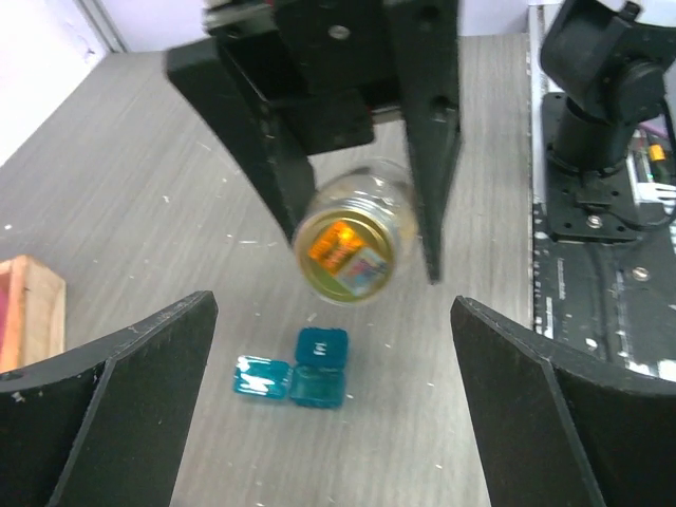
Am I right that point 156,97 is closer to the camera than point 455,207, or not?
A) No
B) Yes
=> A
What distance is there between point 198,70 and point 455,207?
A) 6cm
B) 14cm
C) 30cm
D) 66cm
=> C
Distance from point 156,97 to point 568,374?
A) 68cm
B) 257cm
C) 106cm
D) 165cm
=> A
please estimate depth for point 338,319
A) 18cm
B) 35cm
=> B
